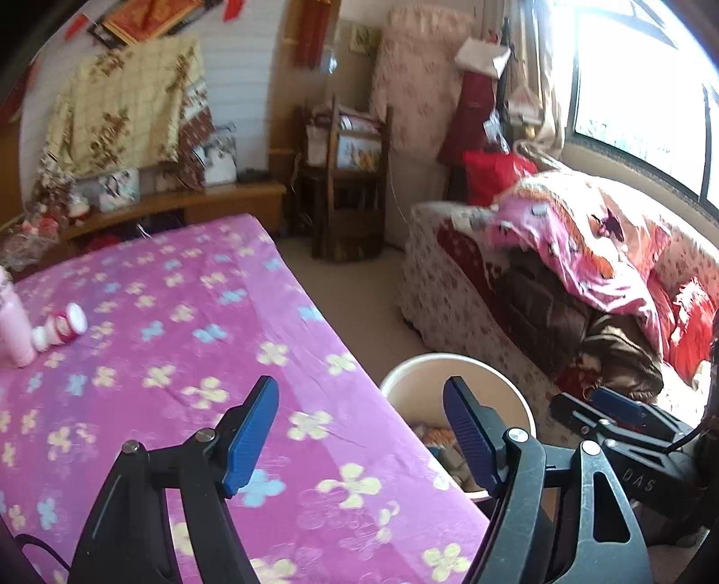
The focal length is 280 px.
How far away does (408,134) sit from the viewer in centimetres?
139.1

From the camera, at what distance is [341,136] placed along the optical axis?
1206 mm

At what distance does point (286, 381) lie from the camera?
28.6 cm

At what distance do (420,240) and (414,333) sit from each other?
383mm

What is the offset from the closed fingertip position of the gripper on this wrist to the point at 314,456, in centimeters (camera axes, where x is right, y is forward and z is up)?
(-3.9, 8.9, -9.6)

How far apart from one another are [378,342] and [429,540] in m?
0.87

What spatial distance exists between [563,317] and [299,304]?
0.56 metres

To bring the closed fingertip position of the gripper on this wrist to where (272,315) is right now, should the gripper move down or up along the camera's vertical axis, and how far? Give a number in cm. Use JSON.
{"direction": "up", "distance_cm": 2.5}

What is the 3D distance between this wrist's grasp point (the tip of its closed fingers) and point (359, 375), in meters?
0.18

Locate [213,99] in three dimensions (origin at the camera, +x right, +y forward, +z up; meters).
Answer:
(-0.831, 1.071, 1.197)

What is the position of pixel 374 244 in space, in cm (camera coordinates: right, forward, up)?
(8.7, 156.9, 37.1)

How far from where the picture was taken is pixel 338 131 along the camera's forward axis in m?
1.18

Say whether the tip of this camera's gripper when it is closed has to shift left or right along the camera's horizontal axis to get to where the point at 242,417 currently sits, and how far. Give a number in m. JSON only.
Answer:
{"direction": "left", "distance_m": 0.040}

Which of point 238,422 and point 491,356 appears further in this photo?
point 491,356

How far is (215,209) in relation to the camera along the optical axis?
3.954 ft

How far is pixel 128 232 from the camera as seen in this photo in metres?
1.04

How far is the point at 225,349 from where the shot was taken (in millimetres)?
310

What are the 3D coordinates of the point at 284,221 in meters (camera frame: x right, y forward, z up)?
(-0.494, 1.714, 0.574)

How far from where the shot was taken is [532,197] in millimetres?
579

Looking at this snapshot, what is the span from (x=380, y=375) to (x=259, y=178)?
4.311 feet

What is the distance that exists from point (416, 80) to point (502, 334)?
1505mm

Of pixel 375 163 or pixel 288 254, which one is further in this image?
pixel 288 254

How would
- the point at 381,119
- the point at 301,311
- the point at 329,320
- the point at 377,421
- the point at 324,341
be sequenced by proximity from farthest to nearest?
the point at 381,119 → the point at 329,320 → the point at 301,311 → the point at 324,341 → the point at 377,421

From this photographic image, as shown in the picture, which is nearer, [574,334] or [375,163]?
[574,334]

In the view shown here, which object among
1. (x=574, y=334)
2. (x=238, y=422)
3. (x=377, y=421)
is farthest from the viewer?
(x=574, y=334)

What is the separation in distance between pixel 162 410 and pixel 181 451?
226mm

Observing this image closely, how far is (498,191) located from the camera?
2.746 ft
